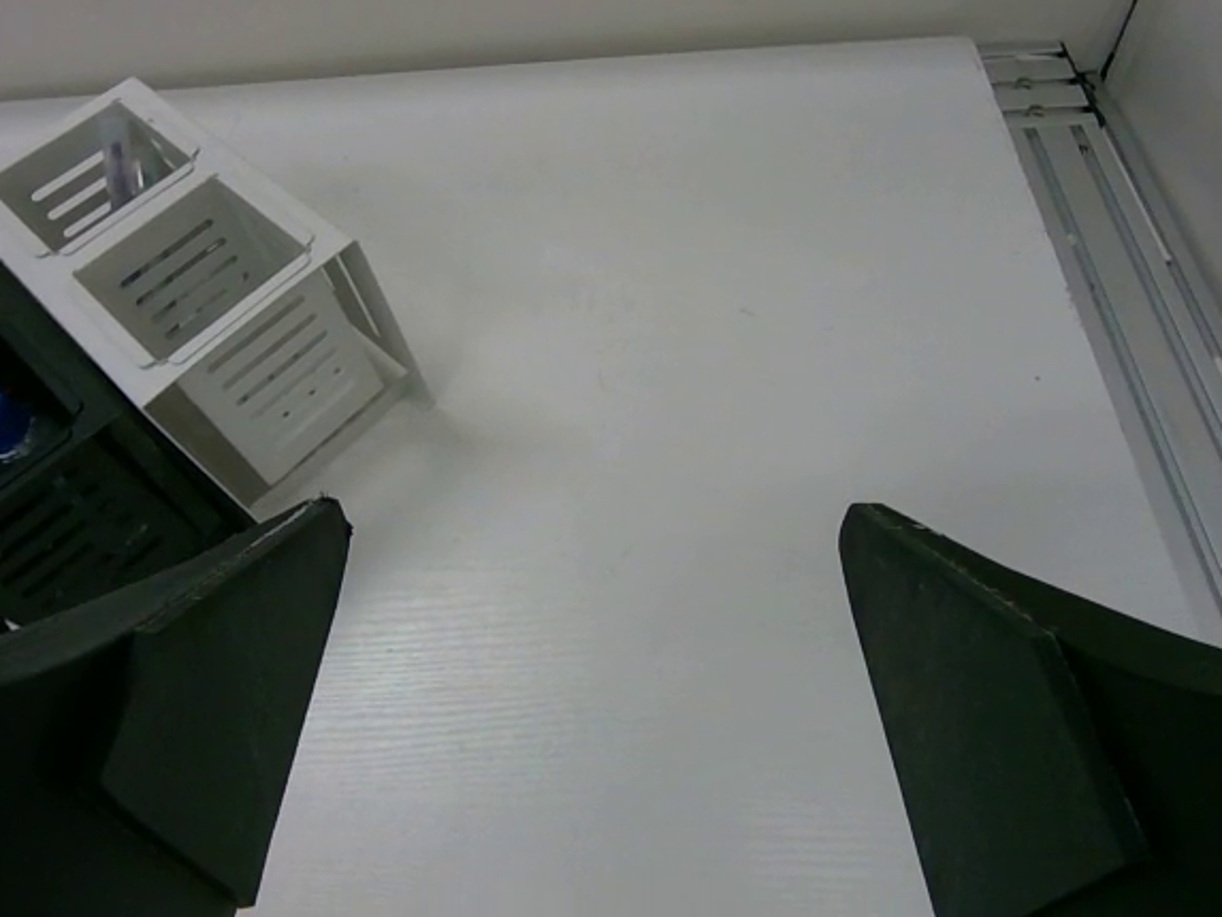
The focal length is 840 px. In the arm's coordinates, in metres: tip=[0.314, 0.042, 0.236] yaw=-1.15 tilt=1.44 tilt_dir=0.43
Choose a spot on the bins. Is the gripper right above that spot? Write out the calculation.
Bins: at (190, 259)
Going straight down, the gripper lands at: (644, 769)
Error right in the image ~ -0.201 m
Error up in the image ~ 0.206 m
Image right, in the arm's axes = (cos(yaw), sin(yaw)) = (cos(-1.15), sin(-1.15)) = (0.408, -0.913)
Image up, in the arm's axes = (-sin(yaw), cos(yaw)) = (0.913, 0.408)
Move = error right * image right + error up * image up = -0.201 * (0.408, -0.913) + 0.206 * (0.913, 0.408) = (0.106, 0.268) m
Goal = tip + move = (0.314, 0.042) + (0.106, 0.268) = (0.420, 0.310) m
Length of the move = sqrt(0.106**2 + 0.268**2) = 0.288 m
Lined up (within 0.02 m)? 0.288 >= 0.02, so no
